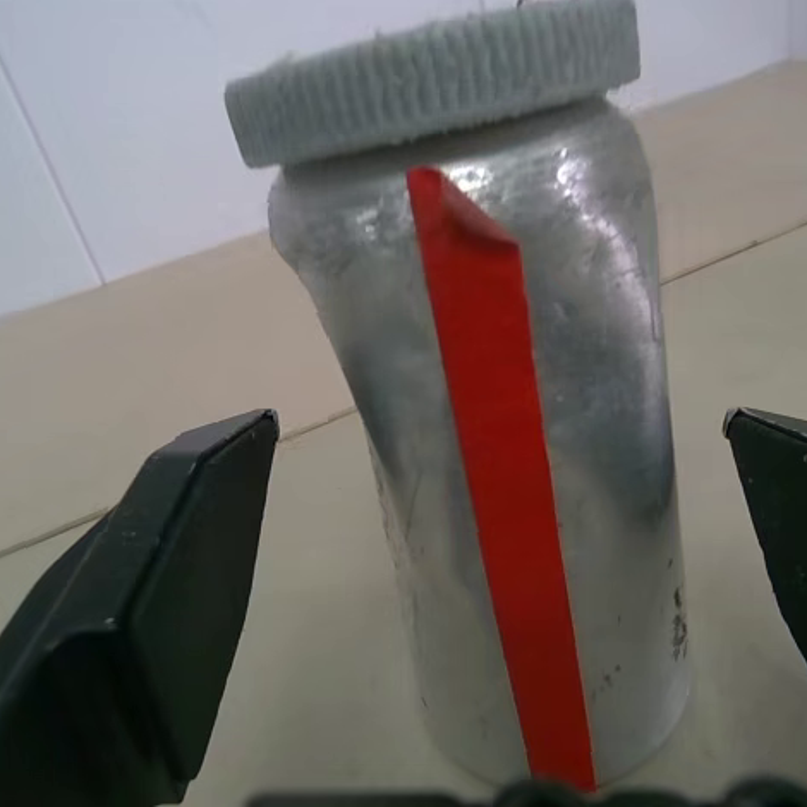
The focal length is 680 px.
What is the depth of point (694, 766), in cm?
10.3
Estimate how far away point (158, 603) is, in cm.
6.1
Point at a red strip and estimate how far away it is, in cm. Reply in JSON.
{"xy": [469, 258], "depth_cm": 6.7}
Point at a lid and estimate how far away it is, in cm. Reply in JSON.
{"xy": [447, 76], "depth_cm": 6.1}
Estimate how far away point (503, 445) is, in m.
0.075
